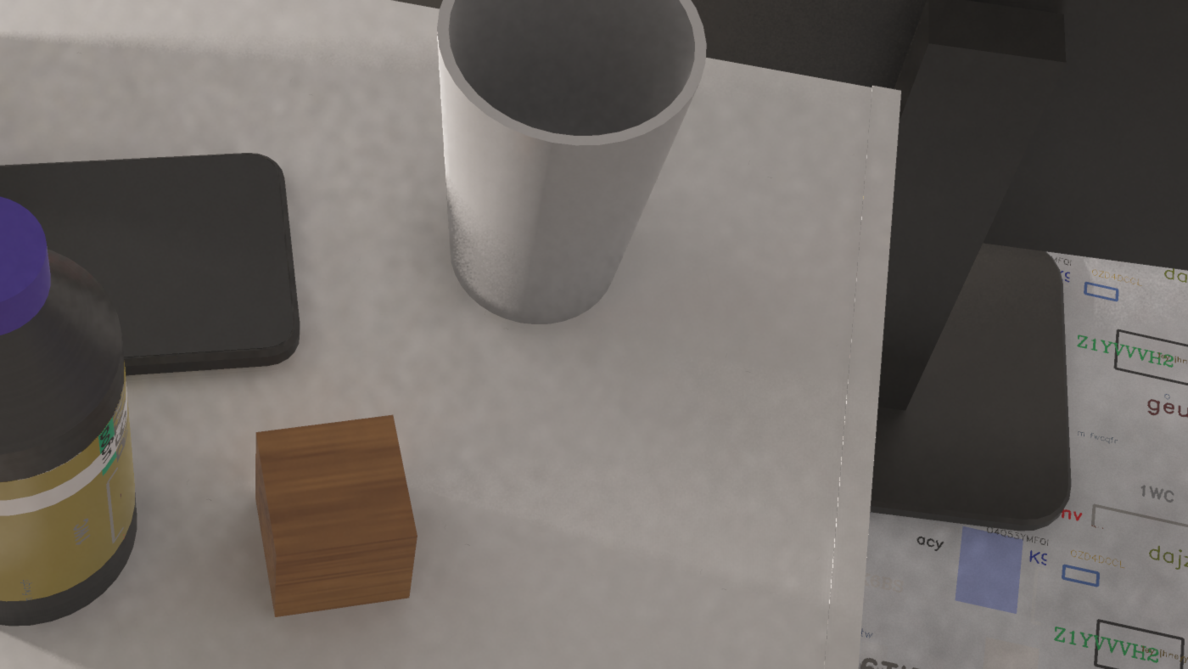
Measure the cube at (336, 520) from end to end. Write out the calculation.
Actual size ≈ 5.0 cm
Edges: (322, 424), (349, 606)
Size in pixels = √((349 - 322)² + (606 - 424)²) = 184 px
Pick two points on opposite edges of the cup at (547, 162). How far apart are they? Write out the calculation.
Actual size ≈ 6.0 cm
Edges: (445, 162), (664, 162)
Size in pixels = 664 - 445 = 219 px
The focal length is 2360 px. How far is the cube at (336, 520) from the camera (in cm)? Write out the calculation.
Distance = focal length · actual size / size in pixels = 2360 · 5.0 / 184 = 64.1 cm
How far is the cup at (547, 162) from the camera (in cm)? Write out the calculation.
Distance = focal length · actual size / size in pixels = 2360 · 6.0 / 219 = 64.7 cm
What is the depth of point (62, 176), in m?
0.682
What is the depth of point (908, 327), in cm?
109.0
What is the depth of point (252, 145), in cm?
70.6
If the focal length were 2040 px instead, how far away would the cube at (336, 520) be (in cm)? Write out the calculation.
Distance = focal length · actual size / size in pixels = 2040 · 5.0 / 184 = 55.4 cm
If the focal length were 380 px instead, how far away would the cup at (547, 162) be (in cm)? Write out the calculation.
Distance = focal length · actual size / size in pixels = 380 · 6.0 / 219 = 10.4 cm
